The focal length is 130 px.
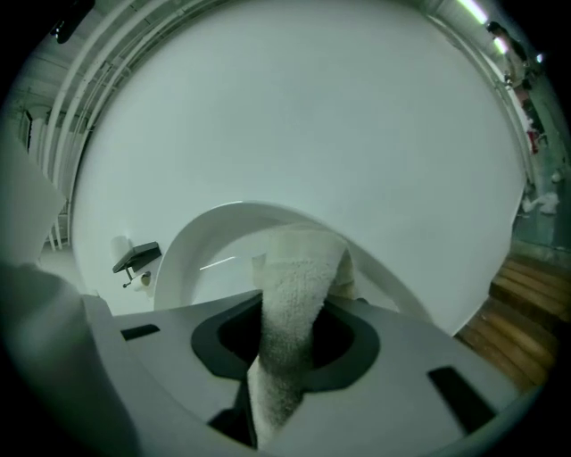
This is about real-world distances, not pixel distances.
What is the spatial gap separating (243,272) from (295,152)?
22.5 cm

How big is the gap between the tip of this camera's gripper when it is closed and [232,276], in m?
0.078

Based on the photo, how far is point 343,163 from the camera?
8.91 inches

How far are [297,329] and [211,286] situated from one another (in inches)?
5.53

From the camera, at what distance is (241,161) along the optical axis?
252 mm

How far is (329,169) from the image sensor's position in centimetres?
23.0

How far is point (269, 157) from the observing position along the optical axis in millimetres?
243

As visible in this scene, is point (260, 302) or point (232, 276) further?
point (232, 276)

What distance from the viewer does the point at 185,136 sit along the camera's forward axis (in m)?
0.275

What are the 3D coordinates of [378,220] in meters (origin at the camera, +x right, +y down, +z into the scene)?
(0.172, -0.010, 0.223)

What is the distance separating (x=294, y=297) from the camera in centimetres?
6.8

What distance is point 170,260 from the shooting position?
0.137 m

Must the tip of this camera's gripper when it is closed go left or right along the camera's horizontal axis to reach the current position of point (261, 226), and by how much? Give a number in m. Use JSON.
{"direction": "left", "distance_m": 0.022}

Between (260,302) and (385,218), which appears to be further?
(385,218)

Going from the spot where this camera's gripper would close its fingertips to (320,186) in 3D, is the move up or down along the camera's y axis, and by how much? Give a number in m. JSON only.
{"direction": "up", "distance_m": 0.125}

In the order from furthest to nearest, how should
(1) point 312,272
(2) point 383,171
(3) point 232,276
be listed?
(2) point 383,171
(3) point 232,276
(1) point 312,272

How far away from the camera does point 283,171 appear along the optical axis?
0.792 ft

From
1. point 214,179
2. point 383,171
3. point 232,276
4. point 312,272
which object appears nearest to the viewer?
point 312,272

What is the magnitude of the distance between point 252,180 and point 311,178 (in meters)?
0.113

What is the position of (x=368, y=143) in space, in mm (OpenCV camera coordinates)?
(160, -164, 216)

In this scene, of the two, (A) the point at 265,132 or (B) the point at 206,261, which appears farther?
(A) the point at 265,132

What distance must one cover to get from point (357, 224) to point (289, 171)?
0.159 metres

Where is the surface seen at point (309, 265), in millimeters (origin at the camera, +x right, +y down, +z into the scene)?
(13, 22, 74)

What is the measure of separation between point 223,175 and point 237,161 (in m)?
0.043

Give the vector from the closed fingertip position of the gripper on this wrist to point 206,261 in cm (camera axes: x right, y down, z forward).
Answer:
(-9.9, -0.7, 5.3)

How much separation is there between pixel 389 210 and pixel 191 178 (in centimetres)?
43.6

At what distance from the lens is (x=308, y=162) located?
234 mm
